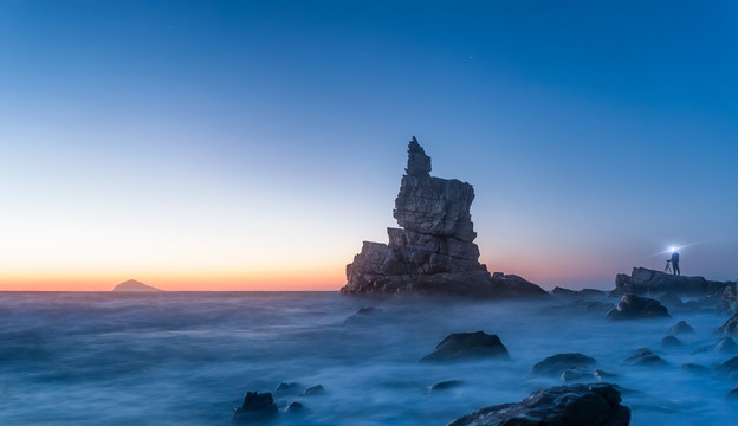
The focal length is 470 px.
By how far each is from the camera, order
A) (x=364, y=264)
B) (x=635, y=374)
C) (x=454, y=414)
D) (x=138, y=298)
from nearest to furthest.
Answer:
(x=454, y=414), (x=635, y=374), (x=364, y=264), (x=138, y=298)

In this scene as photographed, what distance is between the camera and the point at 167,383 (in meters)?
13.4

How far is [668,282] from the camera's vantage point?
4200cm

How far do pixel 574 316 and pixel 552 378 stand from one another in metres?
15.7

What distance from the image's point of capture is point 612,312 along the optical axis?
21.4m

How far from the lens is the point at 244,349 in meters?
19.1

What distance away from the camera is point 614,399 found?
6.14 metres

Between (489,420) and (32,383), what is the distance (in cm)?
1435

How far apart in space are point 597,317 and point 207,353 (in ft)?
59.0

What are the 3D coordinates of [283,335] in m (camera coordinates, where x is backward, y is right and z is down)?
(-22.91, -4.16, 5.94)

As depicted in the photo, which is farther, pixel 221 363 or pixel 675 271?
pixel 675 271

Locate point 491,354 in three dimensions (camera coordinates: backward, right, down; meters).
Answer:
(-13.21, 3.43, 3.96)

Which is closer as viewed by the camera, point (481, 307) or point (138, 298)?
point (481, 307)

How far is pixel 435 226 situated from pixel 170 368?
125 ft

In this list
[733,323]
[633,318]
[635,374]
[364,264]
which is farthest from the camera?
[364,264]

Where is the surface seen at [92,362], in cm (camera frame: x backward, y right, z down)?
(-1673, -980, 531)

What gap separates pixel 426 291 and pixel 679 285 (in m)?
22.3

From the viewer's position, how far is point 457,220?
51.3m

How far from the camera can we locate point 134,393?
12.6m

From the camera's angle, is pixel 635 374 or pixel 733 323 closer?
pixel 635 374

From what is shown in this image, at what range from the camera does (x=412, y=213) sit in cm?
5262

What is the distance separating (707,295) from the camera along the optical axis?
1576 inches

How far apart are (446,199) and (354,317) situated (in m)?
27.0
